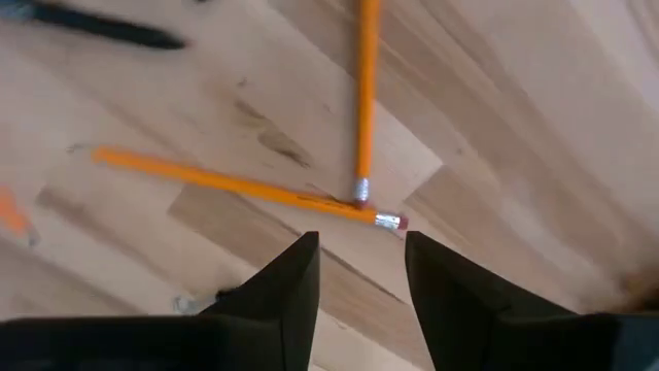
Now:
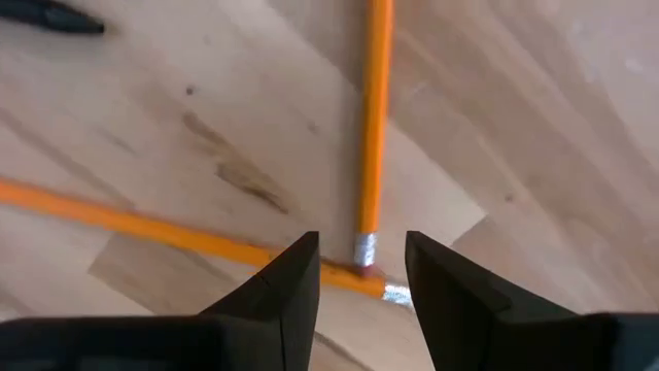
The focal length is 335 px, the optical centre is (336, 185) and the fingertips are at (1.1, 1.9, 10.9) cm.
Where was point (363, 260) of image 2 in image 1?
[360, 196]
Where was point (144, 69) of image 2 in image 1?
[209, 69]
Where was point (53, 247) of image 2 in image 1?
[142, 196]
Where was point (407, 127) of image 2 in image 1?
[387, 104]
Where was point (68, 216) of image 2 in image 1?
[154, 173]
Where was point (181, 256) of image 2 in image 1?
[234, 198]
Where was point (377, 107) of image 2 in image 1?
[367, 92]
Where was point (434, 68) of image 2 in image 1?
[404, 64]
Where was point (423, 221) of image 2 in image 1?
[402, 168]
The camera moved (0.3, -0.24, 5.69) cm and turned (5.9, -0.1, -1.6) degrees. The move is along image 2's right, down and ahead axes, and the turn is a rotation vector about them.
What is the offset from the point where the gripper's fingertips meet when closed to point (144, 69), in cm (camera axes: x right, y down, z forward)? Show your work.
In image 1: (209, 69)
Lens distortion: small
Corrected for the turn = (209, 69) rotated by (-5.9, 0.1, 1.6) degrees = (216, 103)
Shift in x = 216 - 144 = 72 px
Pixels from centre = 216 - 336 = -120 px
Depth = (focal length * move right - pixels from centre * move ahead) / shift = (335 * 0.3 - (-120) * 5.69) / 72 = (100.5 - (-682.8)) / 72 = 783.3 / 72 = 10.9 cm
Right of the camera = (x - centre x) * depth / focal length = (144 - 336) * 10.9 / 335 = -6.2 cm
Down from the camera = (y - centre y) * depth / focal length = (69 - 185) * 10.9 / 335 = -3.8 cm
From the fingertips = (right, down, depth) - fingertips = (-6.2, -3.8, 10.9) - (1.1, 1.9, 10.9) = (-7.3, -5.7, 0.0) cm
Between the fingers? no
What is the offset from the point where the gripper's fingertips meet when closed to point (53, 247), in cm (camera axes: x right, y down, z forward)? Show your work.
In image 1: (142, 196)
Lens distortion: small
Corrected for the turn = (142, 196) rotated by (-5.9, 0.1, 1.6) degrees = (141, 225)
Shift in x = 141 - 53 = 88 px
Pixels from centre = 141 - 336 = -195 px
Depth = (focal length * move right - pixels from centre * move ahead) / shift = (335 * 0.3 - (-195) * 5.69) / 88 = (100.5 - (-1109.55)) / 88 = 1210.05 / 88 = 13.8 cm
Right of the camera ≈ -11.9 cm
Down from the camera ≈ 2.6 cm
From the fingertips = (right, down, depth) - fingertips = (-11.9, 2.6, 13.8) - (1.1, 1.9, 10.9) = (-13.0, 0.7, 2.9) cm
Between the fingers? no
